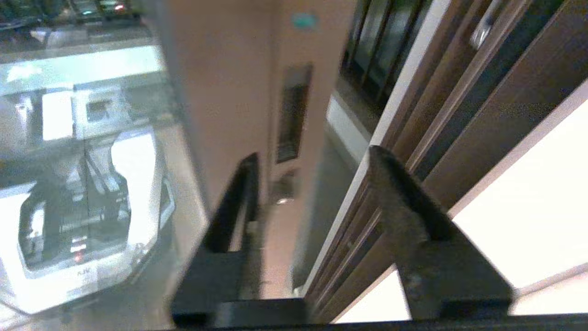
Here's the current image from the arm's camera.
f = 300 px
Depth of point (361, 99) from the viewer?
roughly 43.7 inches
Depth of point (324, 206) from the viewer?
roughly 44.6 inches
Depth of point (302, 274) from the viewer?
roughly 39.8 inches
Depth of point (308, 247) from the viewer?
roughly 41.2 inches
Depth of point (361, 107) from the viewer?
roughly 42.8 inches
